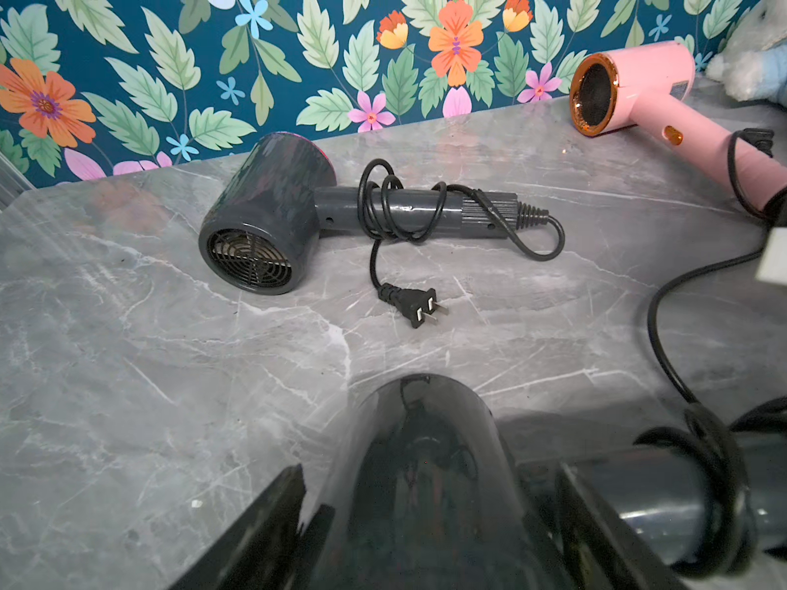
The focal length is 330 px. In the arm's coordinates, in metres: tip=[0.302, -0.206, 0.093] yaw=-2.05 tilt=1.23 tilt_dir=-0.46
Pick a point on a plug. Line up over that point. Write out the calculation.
Plug: pixel (414, 302)
Where the gripper would land: (444, 541)
Gap right in the image ≈ -0.020 m
Gap up in the image ≈ 0.129 m
Image right, in the arm's axes = (cos(yaw), sin(yaw)) = (cos(-2.05), sin(-2.05)) = (-0.461, -0.887)
Image up, in the arm's axes = (-sin(yaw), cos(yaw)) = (0.887, -0.461)
Move = gap right × image right + gap up × image up = -0.020 × (-0.461, -0.887) + 0.129 × (0.887, -0.461) = (0.124, -0.042) m
Target = tip + move = (0.302, -0.206) + (0.124, -0.042) = (0.426, -0.248) m
Length of the move = √(0.124² + (-0.042)²) = 0.131 m
Lined up before moving (within 0.02 m)? 0.131 ≥ 0.02, so no
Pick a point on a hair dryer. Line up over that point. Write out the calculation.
Hair dryer: pixel (630, 87)
Where the gripper would land: (444, 541)
Gap right in the image ≈ 0.202 m
Gap up in the image ≈ 0.357 m
Image right, in the arm's axes = (cos(yaw), sin(yaw)) = (cos(-2.05), sin(-2.05)) = (-0.461, -0.887)
Image up, in the arm's axes = (-sin(yaw), cos(yaw)) = (0.887, -0.461)
Move = gap right × image right + gap up × image up = 0.202 × (-0.461, -0.887) + 0.357 × (0.887, -0.461) = (0.224, -0.344) m
Target = tip + move = (0.302, -0.206) + (0.224, -0.344) = (0.526, -0.550) m
Length of the move = √(0.224² + (-0.344)²) = 0.411 m
Lined up before moving (within 0.02 m)? 0.411 ≥ 0.02, so no
